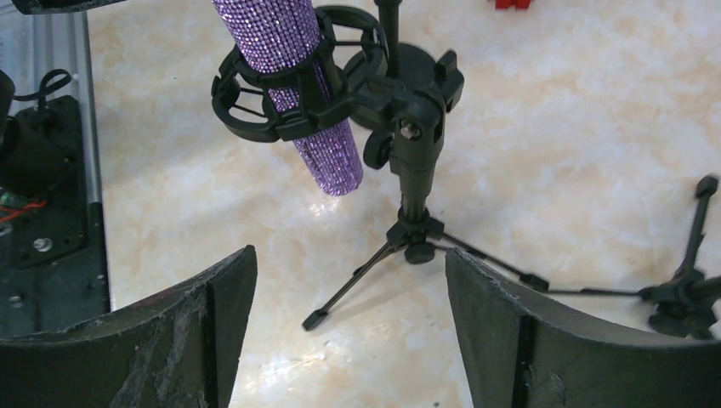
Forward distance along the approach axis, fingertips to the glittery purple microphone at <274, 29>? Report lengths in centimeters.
7.8 cm
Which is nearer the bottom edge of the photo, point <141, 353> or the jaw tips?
point <141, 353>
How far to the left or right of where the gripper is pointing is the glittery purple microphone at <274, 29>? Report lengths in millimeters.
left by 33 mm
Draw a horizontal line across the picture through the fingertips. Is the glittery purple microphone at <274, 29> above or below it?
above
